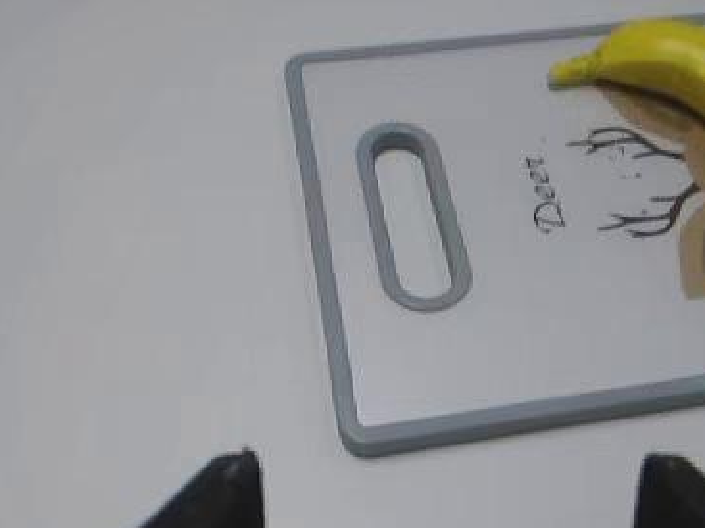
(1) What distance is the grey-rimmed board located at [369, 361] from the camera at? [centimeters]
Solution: 39.4 cm
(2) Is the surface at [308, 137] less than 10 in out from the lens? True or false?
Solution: false
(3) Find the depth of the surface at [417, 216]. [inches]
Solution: 17.5 in
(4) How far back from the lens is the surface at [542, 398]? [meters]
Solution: 0.380 m
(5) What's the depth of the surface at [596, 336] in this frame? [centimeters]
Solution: 39.6 cm
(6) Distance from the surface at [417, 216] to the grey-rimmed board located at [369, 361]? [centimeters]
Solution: 8.4 cm
